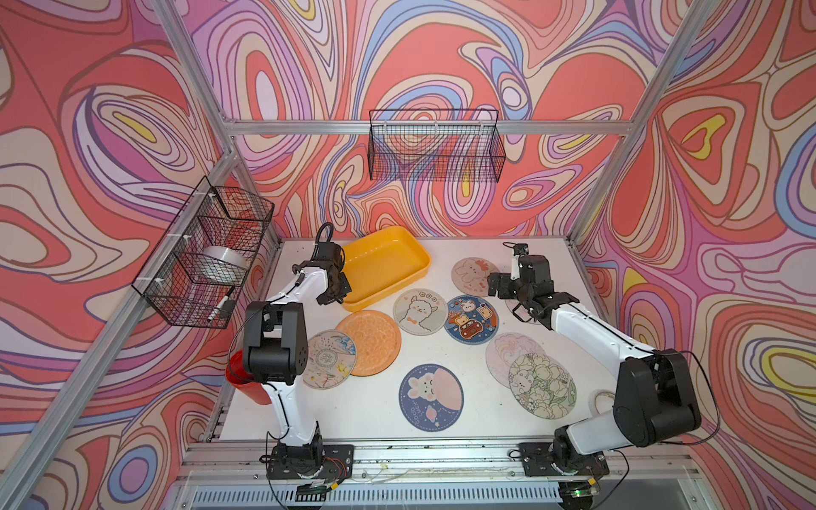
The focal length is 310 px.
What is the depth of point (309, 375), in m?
0.889
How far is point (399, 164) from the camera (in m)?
1.029
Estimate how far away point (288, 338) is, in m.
0.520
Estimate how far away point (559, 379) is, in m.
0.879
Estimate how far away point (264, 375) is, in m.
0.531
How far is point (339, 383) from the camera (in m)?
0.873
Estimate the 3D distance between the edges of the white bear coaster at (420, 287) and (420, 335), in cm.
16.8
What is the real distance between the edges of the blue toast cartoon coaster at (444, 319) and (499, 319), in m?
0.179
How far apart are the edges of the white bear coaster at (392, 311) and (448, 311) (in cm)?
18.2
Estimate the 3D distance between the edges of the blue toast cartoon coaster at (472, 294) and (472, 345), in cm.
17.5
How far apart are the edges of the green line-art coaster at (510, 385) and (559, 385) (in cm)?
13.9
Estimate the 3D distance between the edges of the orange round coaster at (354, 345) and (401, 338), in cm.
14.2
